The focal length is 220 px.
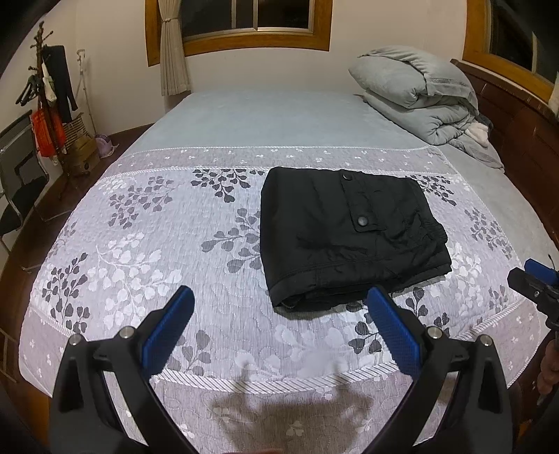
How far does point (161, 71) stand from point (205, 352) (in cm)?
207.4

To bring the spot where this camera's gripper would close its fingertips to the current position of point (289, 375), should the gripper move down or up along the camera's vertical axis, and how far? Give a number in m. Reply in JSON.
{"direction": "down", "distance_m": 0.146}

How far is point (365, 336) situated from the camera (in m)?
0.260

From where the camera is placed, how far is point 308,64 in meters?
1.494

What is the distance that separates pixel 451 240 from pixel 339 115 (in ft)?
2.604

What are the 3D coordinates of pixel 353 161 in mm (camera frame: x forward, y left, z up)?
(611, -220, 211)

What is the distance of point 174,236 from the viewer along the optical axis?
1.209 feet

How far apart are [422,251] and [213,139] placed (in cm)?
71.1

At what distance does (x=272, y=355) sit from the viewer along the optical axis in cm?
24.1

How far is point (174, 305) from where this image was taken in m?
0.088

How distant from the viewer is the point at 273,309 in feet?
0.933

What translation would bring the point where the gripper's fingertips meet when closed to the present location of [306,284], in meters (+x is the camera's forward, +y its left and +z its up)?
(0.099, -0.028, -0.024)

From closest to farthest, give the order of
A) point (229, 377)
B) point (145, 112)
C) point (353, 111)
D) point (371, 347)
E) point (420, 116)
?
1. point (229, 377)
2. point (371, 347)
3. point (420, 116)
4. point (353, 111)
5. point (145, 112)

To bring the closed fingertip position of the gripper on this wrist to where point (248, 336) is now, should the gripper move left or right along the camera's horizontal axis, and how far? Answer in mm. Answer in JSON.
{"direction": "left", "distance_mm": 42}

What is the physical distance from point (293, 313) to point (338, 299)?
2.49 inches

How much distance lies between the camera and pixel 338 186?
1.104 feet

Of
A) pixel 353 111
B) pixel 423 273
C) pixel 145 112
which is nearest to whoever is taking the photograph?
pixel 423 273

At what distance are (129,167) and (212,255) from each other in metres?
0.517

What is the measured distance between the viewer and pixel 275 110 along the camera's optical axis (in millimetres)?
929

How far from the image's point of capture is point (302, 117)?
0.864m

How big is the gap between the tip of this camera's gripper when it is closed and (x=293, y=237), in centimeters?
14.3

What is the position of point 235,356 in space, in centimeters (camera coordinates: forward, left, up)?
(23.5, 5.7, -16.0)

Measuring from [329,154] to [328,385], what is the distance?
0.609m

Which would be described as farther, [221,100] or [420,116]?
[221,100]

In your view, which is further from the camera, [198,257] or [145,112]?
[145,112]

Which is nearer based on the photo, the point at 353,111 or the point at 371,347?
the point at 371,347

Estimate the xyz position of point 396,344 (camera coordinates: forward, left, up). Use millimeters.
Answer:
(75, -50, -50)
